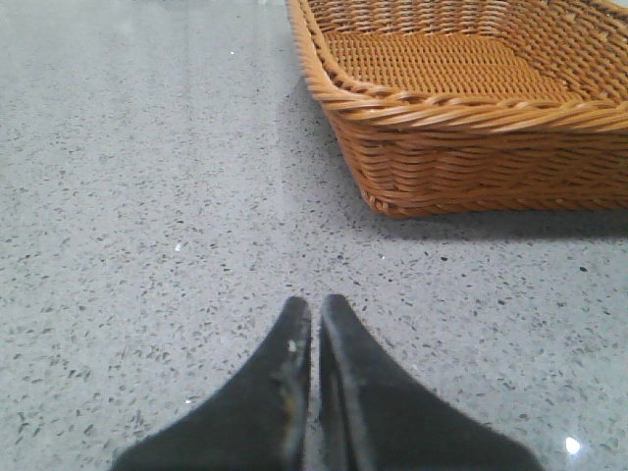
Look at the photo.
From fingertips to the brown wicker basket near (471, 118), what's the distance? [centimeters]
10.3 centimeters

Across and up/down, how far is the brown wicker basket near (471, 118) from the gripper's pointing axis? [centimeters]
right: 5.6 centimeters, then up: 4.4 centimeters

